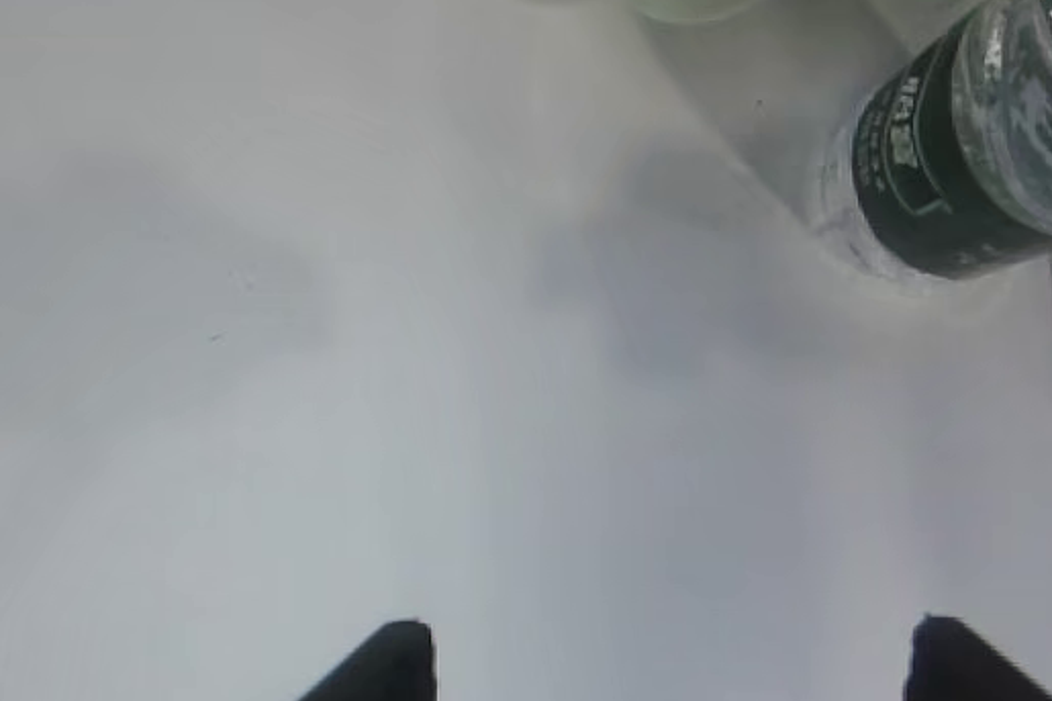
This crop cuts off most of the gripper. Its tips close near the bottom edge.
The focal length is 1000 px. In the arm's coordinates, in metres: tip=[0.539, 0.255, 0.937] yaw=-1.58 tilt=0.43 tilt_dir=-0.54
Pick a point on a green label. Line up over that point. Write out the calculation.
Green label: pixel (924, 203)
Going straight down, the gripper lands at: (533, 539)
Offset right in the image ≈ 0.087 m
Offset up in the image ≈ 0.086 m
Image right, in the arm's axes = (cos(yaw), sin(yaw)) = (cos(-1.58), sin(-1.58)) = (-0.009, -1.000)
Image up, in the arm's axes = (-sin(yaw), cos(yaw)) = (1.000, -0.009)
Move = offset right × image right + offset up × image up = 0.087 × (-0.009, -1.000) + 0.086 × (1.000, -0.009) = (0.085, -0.088) m
New position = tip + move = (0.539, 0.255) + (0.085, -0.088) = (0.624, 0.167) m
Length of the move = √(0.085² + (-0.088)²) = 0.122 m
Lined up already (within 0.02 m)? 0.122 ≥ 0.02, so no
